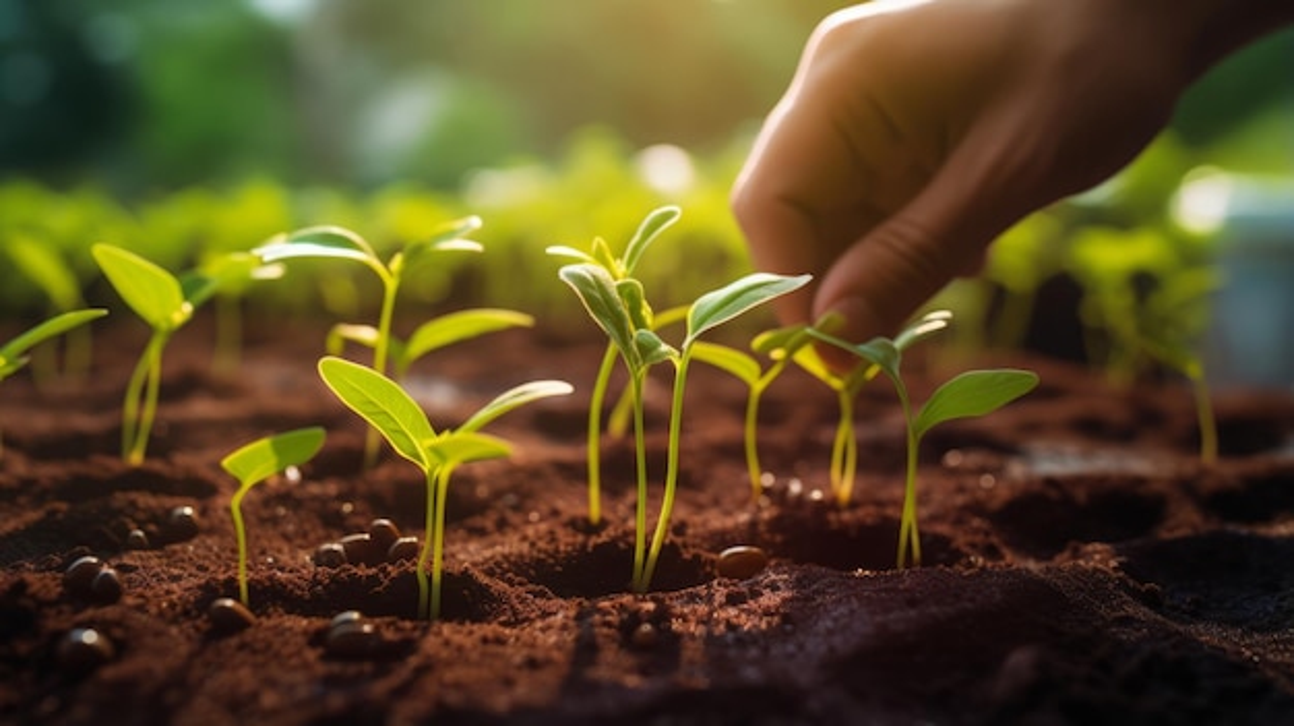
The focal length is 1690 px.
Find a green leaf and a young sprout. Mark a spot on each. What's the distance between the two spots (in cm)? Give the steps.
Green leaf: pixel (972, 396), depth ≈ 40.1 cm
Young sprout: pixel (650, 350), depth ≈ 37.7 cm
Gap in the image plane ≈ 7.7 cm
Depth gap = 40.1 - 37.7 = 2.4 cm
Total distance = √(gap in the image plane² + depth gap²) = √(7.7² + 2.4²) = 8.1 cm
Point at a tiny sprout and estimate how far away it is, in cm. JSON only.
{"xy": [426, 445], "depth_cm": 36.4}
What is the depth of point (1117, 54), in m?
0.42
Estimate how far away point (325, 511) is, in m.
0.47
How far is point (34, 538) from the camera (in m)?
0.43
